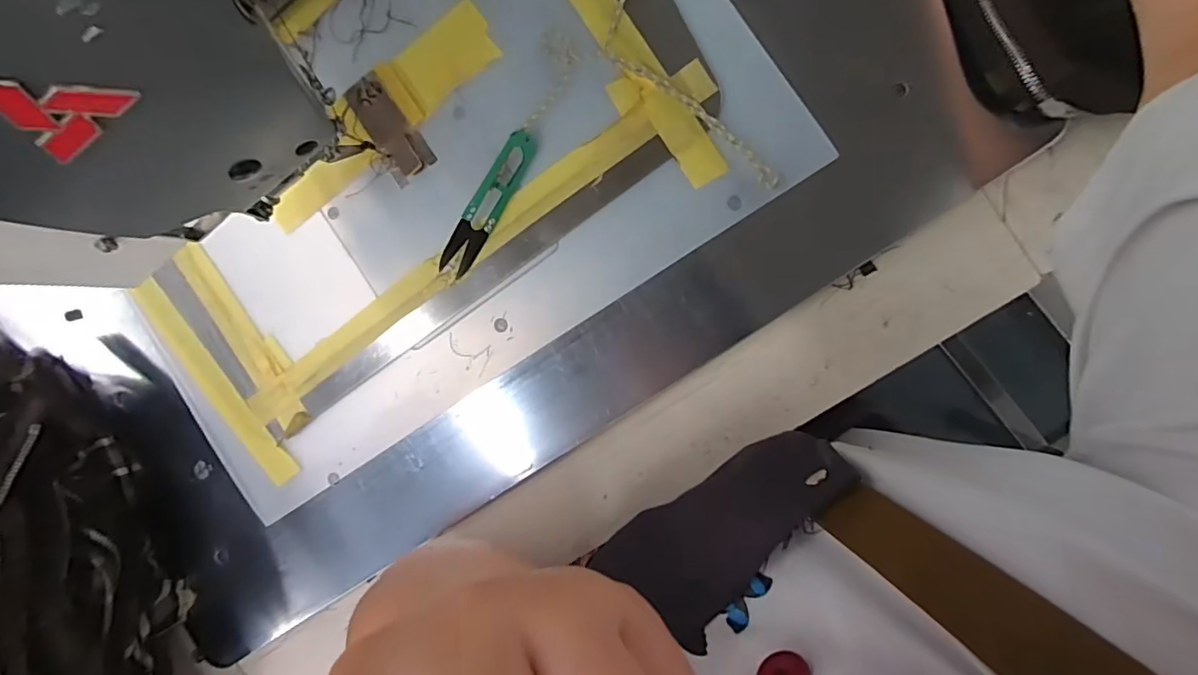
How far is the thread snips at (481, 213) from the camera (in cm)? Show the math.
Edges: (527, 129), (442, 271)
Real size: about 11.2 cm
Size in pixels = sqrt((527 - 442)^2 + (271 - 129)^2) = 165 px
Focal length: about 530 px
Distance = focal length * real size / size in pixels = 530 * 11.2 / 165 = 36.0 cm
